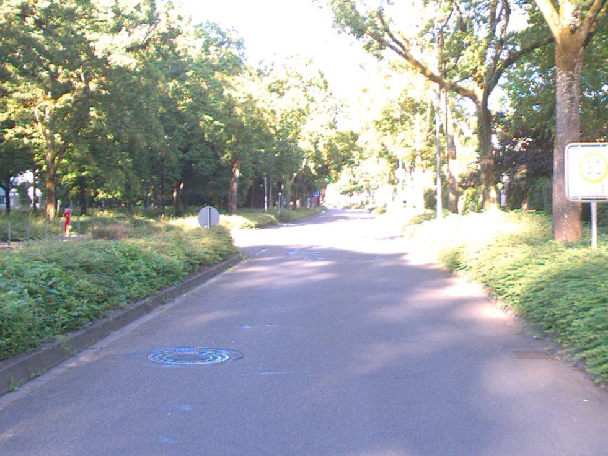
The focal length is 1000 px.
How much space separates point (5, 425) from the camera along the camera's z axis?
7246mm

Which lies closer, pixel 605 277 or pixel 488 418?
pixel 488 418

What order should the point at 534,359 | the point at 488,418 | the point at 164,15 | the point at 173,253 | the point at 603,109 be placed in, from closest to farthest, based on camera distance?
1. the point at 488,418
2. the point at 534,359
3. the point at 173,253
4. the point at 603,109
5. the point at 164,15

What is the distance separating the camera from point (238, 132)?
62162 mm

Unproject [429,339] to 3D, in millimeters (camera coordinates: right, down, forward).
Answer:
(1433, 1217, 11411)

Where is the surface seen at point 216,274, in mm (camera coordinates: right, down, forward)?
(-1749, 888, 20617)

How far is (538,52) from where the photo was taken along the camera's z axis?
26066mm

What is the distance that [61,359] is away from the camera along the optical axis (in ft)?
31.7

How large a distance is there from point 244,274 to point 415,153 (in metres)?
36.0

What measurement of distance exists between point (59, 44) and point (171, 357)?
35.5 metres

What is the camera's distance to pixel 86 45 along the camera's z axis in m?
40.5

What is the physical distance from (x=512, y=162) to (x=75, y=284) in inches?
1426

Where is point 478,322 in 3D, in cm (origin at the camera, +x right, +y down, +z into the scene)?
(223, 116, 1275)

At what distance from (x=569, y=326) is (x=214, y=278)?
11.4 m

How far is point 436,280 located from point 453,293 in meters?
2.82

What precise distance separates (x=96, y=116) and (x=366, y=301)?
129ft

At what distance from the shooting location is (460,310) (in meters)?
14.4

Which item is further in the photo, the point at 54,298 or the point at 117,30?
the point at 117,30

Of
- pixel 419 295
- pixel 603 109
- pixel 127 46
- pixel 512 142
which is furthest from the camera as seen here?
pixel 512 142

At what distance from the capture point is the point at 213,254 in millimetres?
21956

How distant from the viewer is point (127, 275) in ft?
48.0

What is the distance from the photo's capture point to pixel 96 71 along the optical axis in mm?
43874

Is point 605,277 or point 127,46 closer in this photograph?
point 605,277
